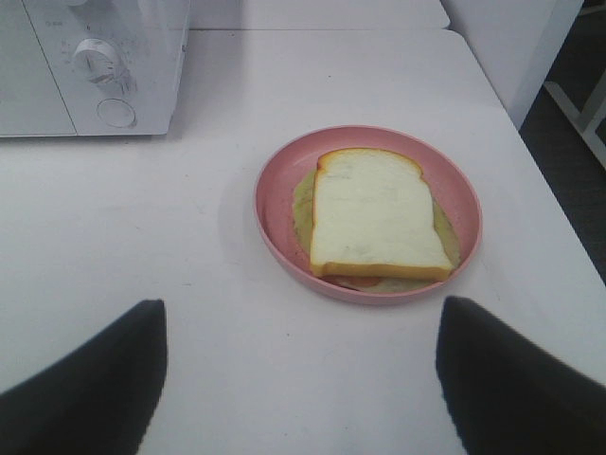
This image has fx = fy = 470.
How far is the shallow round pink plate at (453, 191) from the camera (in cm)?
43.2
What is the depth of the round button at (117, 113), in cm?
47.0
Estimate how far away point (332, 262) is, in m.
0.37
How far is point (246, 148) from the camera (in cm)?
52.3
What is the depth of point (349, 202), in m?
0.41
